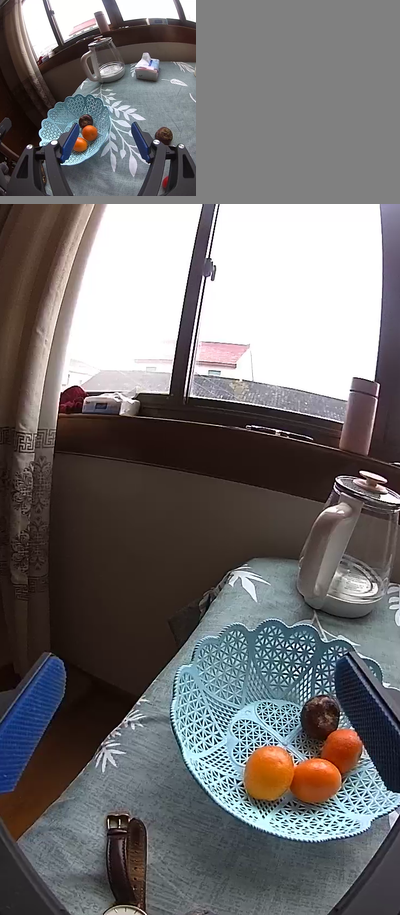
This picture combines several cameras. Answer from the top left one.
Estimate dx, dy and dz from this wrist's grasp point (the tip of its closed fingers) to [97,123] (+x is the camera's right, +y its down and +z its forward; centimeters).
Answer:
(-1.4, 3.3, 12.7)

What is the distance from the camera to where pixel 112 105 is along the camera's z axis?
0.295 meters

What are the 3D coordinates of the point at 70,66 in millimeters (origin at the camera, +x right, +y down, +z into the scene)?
(-230, -257, 714)

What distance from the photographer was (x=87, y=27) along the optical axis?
0.603 m

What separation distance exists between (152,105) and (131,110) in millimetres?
64

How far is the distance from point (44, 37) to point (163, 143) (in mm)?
1216

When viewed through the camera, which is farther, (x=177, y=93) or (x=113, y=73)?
(x=113, y=73)

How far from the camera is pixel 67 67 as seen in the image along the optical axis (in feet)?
2.392

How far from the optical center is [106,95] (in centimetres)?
34.2

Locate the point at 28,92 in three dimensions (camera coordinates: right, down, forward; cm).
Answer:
(-80.9, -7.1, 85.1)

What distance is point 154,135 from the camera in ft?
0.567

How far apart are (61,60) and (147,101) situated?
0.724 meters

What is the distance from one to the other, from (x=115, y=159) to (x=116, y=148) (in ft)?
0.092

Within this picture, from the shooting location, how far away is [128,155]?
16.4 cm

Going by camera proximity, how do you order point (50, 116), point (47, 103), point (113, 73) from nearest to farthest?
1. point (50, 116)
2. point (113, 73)
3. point (47, 103)

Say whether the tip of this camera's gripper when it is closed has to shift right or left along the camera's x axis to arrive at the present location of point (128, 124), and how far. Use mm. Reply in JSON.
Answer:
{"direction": "right", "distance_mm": 67}

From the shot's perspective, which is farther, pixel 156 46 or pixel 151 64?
pixel 156 46

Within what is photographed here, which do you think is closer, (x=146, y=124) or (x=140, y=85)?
(x=146, y=124)

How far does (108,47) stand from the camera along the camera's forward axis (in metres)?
0.342

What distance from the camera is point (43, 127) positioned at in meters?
0.241

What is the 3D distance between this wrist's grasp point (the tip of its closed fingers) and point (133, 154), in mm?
109

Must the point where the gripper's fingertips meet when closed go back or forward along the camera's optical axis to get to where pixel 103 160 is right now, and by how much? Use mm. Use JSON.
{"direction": "forward", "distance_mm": 46}

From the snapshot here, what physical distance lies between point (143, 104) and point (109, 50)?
25.6cm

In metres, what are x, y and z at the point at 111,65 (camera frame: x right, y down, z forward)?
(0.058, -0.148, 0.395)

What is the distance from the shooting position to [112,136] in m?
0.215

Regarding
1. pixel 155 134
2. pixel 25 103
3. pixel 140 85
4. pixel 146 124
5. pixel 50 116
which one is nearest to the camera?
pixel 155 134

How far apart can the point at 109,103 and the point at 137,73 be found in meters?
0.177
